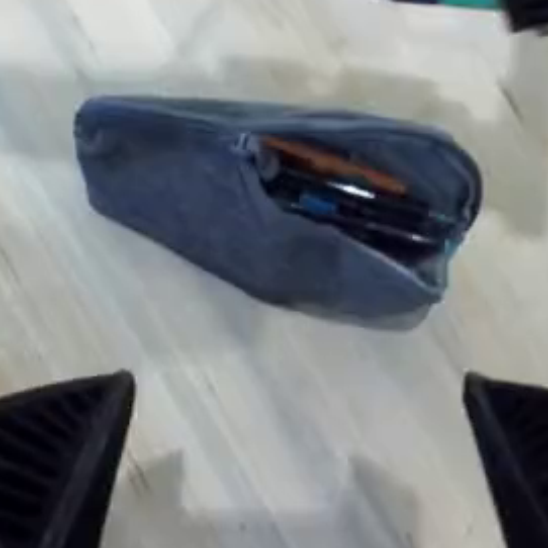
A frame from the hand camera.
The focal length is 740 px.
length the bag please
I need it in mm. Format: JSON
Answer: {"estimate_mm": 228}
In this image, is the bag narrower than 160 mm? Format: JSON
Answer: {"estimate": true}
